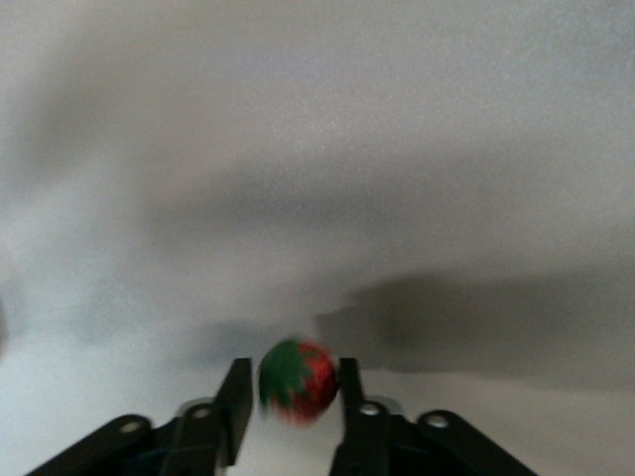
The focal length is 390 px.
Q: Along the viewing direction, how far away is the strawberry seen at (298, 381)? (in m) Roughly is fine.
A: 0.14 m
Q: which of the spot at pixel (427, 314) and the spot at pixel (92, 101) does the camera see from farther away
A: The spot at pixel (92, 101)
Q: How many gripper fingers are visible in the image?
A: Two gripper fingers.
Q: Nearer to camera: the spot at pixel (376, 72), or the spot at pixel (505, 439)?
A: The spot at pixel (376, 72)
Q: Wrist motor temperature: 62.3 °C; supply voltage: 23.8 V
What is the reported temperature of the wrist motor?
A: The wrist motor temperature is reported as 62.3 °C.
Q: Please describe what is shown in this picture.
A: The picture shows a red object with a green top, resembling a strawberry, between two black gripper fingers against a plain, pale grey surface with soft shadows.
